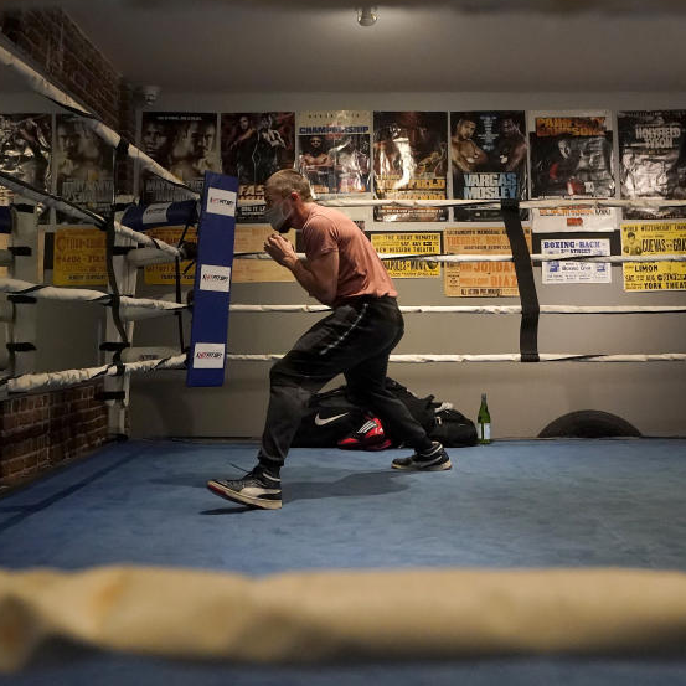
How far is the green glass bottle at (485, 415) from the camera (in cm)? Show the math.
Edge pixels: (483, 393), (484, 444)
Real size ≈ 27.8 cm
Size in pixels = √((484 - 483)² + (444 - 393)²) = 51 px
Focal length ≈ 640 px
Distance = focal length × real size / size in pixels = 640 × 27.8 / 51 = 348.9 cm
